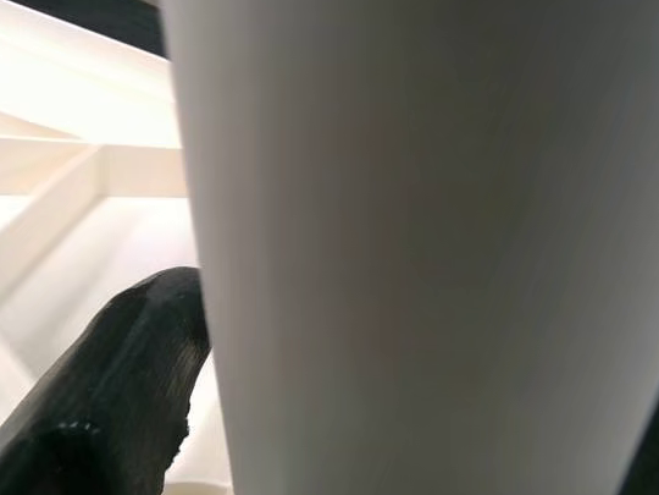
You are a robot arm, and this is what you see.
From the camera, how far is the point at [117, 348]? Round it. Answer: 0.06 m
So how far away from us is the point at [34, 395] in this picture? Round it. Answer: 0.06 m
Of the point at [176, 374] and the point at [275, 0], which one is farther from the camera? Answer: the point at [176, 374]
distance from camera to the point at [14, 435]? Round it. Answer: 0.06 m
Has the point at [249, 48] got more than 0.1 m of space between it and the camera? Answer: no
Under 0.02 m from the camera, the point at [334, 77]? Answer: no
